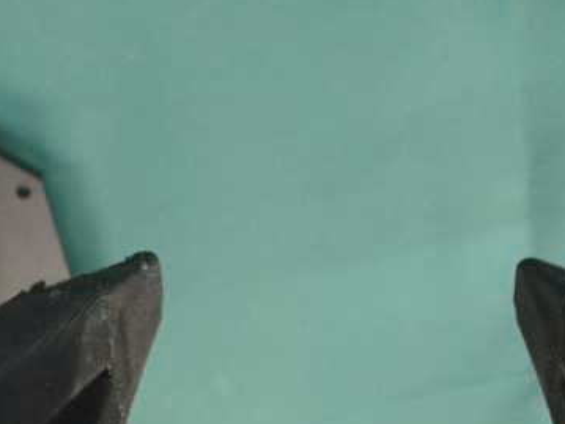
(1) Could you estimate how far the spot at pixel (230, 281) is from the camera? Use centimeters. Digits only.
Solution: 40
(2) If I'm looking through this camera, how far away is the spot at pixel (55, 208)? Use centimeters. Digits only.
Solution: 38
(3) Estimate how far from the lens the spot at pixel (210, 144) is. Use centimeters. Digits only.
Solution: 38
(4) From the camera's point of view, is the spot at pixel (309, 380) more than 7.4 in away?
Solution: Yes
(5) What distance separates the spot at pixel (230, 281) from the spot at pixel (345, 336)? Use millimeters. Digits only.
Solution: 56
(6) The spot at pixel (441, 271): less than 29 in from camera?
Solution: Yes
